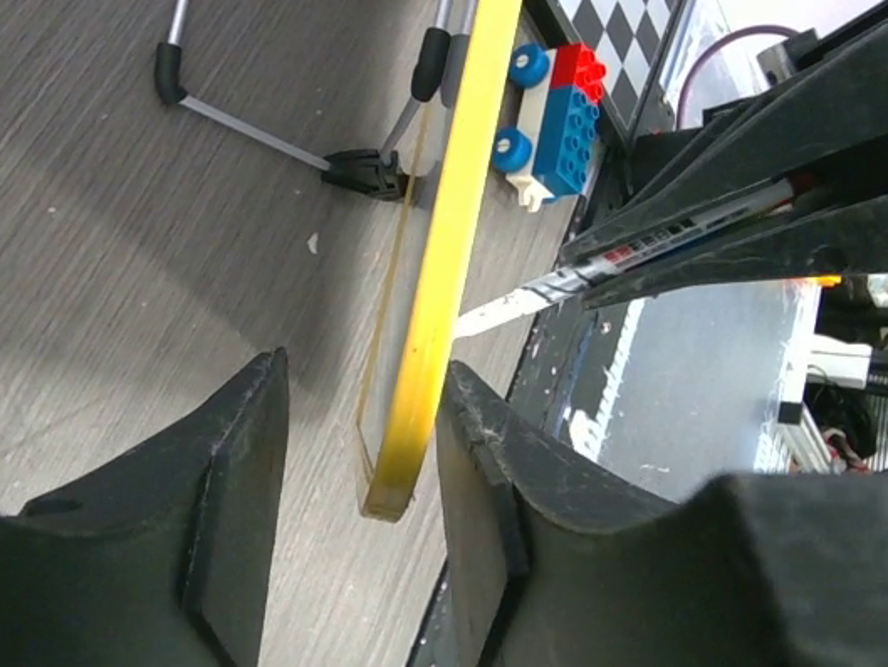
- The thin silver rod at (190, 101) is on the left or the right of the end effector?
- left
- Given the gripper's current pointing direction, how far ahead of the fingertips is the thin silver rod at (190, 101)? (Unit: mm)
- roughly 181 millimetres
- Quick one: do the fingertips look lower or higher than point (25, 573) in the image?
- higher
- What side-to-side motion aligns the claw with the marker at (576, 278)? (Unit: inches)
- right: 2.8 inches
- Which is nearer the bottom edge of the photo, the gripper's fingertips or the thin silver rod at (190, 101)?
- the gripper's fingertips
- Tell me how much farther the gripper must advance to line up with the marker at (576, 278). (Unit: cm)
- roughly 7.4 centimetres
